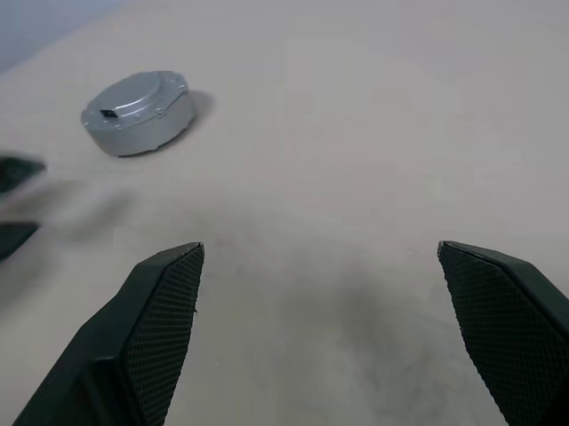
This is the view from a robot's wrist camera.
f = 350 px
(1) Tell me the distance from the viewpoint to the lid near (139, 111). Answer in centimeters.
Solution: about 28.5 centimetres
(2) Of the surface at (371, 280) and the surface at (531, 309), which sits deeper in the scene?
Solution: the surface at (371, 280)
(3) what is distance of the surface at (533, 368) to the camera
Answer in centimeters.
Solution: about 6.4 centimetres
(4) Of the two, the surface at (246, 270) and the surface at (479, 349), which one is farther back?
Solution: the surface at (246, 270)
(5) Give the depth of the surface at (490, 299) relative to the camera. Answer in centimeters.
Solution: about 7.8 centimetres
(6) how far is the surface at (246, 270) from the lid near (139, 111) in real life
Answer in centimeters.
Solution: about 17.5 centimetres
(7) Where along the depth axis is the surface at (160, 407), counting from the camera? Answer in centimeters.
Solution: about 6.9 centimetres
